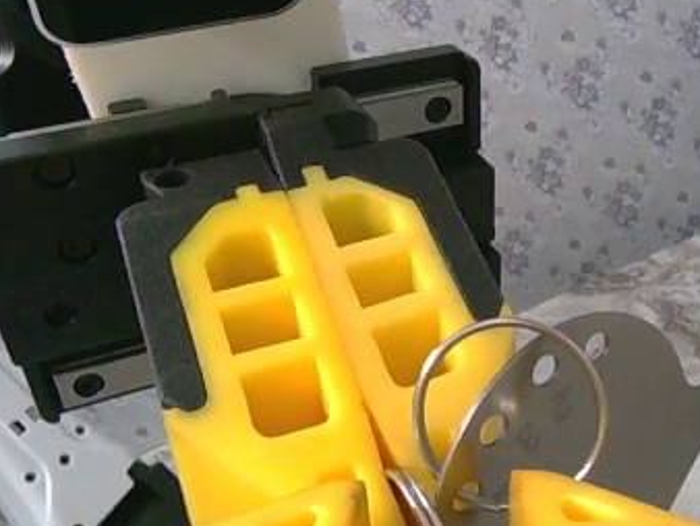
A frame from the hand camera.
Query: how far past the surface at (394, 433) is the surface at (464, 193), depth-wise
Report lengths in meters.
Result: 0.069 m.
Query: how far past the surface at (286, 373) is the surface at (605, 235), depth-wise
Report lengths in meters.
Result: 0.663 m.
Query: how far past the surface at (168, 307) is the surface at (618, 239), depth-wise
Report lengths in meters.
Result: 0.660 m.
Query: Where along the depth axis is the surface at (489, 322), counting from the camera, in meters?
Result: 0.115 m.
